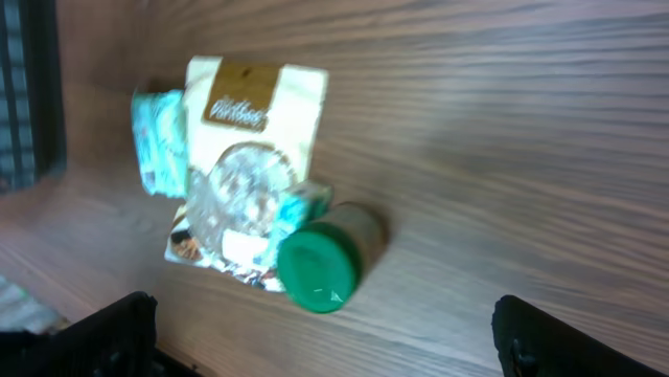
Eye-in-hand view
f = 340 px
The teal packet located at (159, 116) lies ahead of the gripper tips, along the gripper axis, by 29.0 cm.
Compared with the jaws, the teal packet located at (159, 116) is off to the left.
